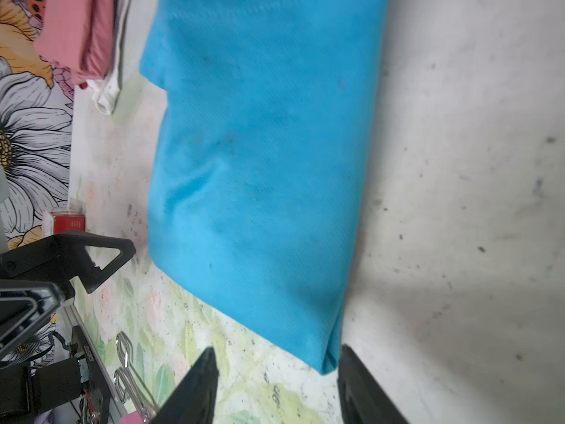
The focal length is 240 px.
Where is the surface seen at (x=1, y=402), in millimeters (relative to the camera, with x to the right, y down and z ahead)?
(-369, 232, 293)

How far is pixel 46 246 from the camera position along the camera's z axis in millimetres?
231

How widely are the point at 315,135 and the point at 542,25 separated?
8.2cm

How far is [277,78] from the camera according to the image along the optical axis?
11.9 cm

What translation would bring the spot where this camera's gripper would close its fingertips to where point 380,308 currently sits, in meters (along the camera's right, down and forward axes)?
(0.048, -0.011, 0.020)

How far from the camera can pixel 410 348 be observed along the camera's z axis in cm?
10.5

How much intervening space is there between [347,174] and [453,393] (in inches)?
3.73

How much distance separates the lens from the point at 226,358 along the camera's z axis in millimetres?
183

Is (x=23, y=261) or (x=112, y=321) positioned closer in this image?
(x=23, y=261)

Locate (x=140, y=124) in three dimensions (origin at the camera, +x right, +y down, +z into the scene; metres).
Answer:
(-0.176, -0.101, 0.293)

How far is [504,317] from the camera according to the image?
87 mm

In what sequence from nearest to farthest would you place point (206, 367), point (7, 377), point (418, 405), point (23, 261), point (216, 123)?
point (206, 367) < point (418, 405) < point (216, 123) < point (23, 261) < point (7, 377)

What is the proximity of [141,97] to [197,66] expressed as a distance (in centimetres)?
21.1

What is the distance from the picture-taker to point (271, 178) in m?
0.124

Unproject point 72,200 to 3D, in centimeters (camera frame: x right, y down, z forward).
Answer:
(-45.9, -2.4, 50.9)

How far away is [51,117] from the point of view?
0.528 metres

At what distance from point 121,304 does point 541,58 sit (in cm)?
42.8

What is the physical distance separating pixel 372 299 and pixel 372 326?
12 millimetres

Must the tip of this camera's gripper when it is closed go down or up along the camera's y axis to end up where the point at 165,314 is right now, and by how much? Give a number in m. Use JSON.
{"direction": "down", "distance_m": 0.047}

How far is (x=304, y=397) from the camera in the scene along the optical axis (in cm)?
13.8

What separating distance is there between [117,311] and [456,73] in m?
0.433

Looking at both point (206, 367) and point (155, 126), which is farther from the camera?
point (155, 126)

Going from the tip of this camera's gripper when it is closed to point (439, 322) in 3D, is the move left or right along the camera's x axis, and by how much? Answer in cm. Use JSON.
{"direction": "right", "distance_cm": 6.7}

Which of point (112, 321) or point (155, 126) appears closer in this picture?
point (155, 126)

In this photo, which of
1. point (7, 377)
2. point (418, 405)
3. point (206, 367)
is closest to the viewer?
point (206, 367)

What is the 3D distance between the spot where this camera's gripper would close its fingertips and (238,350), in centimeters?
9.7

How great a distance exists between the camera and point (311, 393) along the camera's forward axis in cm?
13.5
